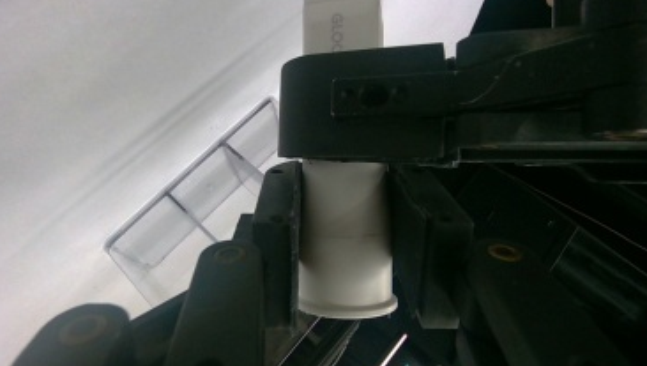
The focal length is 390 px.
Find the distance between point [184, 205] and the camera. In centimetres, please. 22.8 centimetres
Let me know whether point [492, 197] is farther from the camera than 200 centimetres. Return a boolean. false
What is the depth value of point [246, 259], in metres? 0.069 metres
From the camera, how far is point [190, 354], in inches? 2.0 inches
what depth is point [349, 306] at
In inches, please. 3.5 inches
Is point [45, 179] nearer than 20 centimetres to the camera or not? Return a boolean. true
